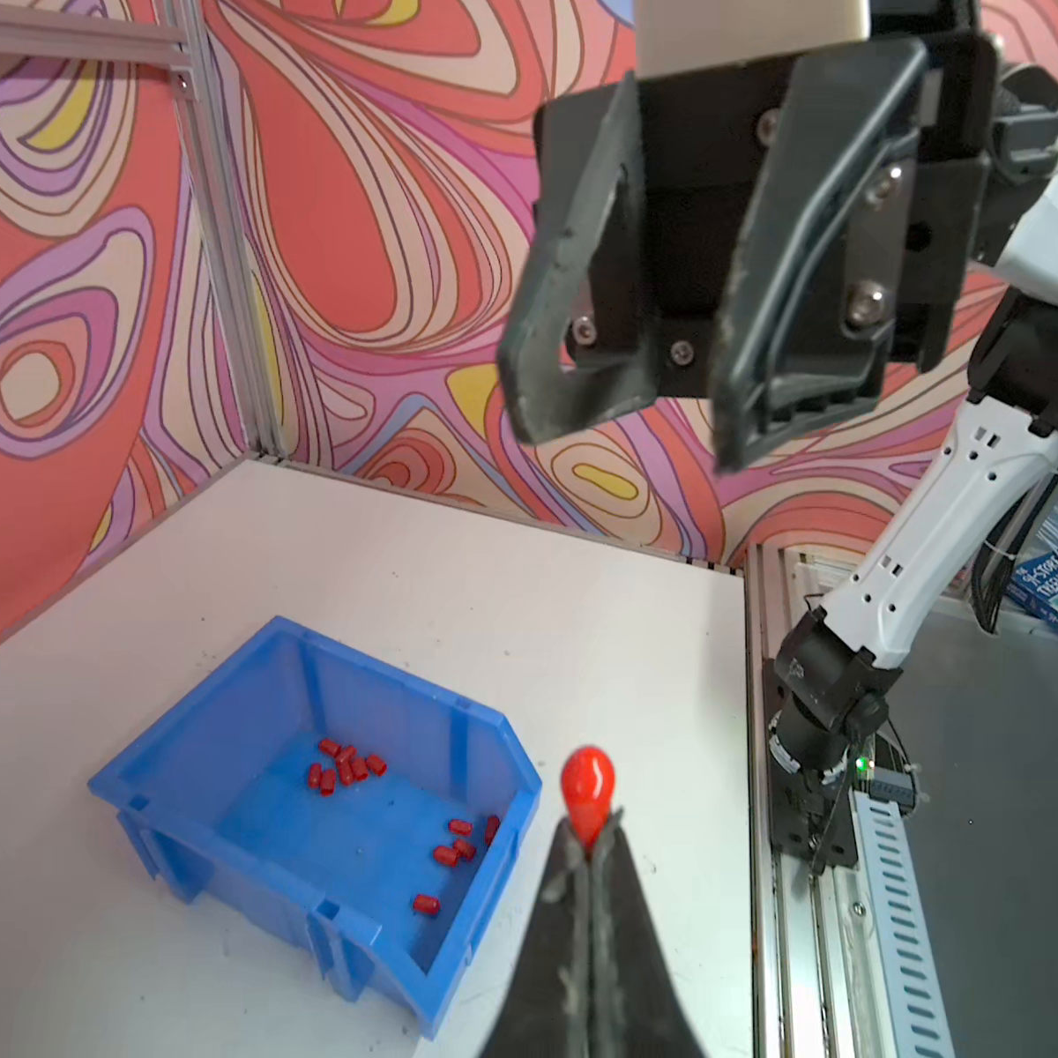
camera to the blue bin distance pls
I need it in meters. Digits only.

0.475

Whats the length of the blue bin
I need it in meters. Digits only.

0.252

